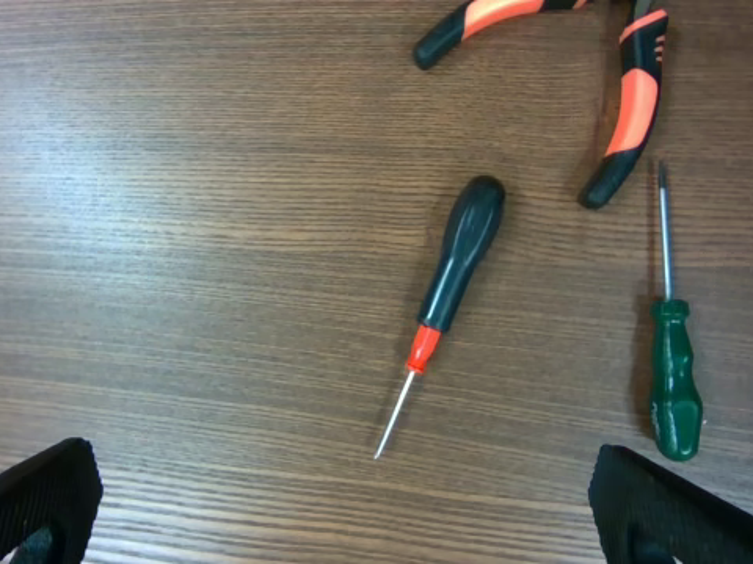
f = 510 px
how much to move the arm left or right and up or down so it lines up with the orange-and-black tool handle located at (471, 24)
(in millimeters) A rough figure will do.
right: 59, up: 82
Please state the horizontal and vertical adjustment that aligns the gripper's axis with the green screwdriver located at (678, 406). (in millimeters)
right: 149, down: 74
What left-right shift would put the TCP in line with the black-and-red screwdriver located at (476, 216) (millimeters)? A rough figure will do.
right: 60
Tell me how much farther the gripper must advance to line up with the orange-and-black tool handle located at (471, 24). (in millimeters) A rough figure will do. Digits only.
197
